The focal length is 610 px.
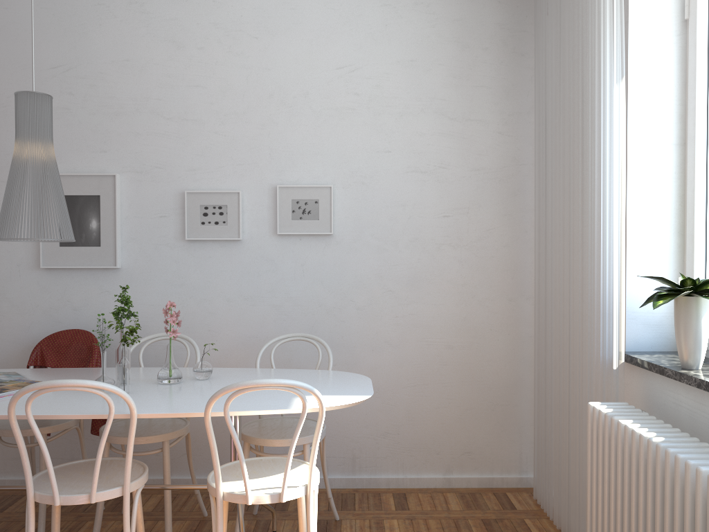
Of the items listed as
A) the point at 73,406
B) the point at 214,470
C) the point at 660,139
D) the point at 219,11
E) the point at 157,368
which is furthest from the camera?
the point at 219,11

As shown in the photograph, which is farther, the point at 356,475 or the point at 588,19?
the point at 356,475

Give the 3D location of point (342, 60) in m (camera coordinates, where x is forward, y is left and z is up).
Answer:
(3.45, 0.07, 1.21)

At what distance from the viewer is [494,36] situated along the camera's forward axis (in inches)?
136

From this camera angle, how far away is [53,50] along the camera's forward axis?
3.43 metres

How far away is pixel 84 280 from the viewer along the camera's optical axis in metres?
3.47

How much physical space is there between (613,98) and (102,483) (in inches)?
91.8

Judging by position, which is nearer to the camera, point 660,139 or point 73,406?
point 73,406

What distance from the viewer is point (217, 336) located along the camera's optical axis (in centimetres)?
348

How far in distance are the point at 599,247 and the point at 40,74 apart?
10.1ft

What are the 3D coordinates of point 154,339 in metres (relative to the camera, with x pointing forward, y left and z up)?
(3.17, 1.03, -0.33)

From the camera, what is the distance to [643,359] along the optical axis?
2203mm

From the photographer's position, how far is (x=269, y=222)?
136 inches

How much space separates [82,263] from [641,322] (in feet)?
9.30

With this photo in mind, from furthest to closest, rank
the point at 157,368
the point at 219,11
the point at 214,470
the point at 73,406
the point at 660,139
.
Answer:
the point at 219,11, the point at 157,368, the point at 660,139, the point at 73,406, the point at 214,470

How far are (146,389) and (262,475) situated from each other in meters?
0.62

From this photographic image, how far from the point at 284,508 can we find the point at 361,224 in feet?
5.18

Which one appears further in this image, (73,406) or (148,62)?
(148,62)

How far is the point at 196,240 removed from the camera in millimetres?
3456

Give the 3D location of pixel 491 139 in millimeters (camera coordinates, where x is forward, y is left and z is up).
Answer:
(3466, -776, 774)

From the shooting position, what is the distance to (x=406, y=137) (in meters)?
3.46

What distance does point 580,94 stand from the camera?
265cm

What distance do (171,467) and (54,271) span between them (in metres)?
1.29
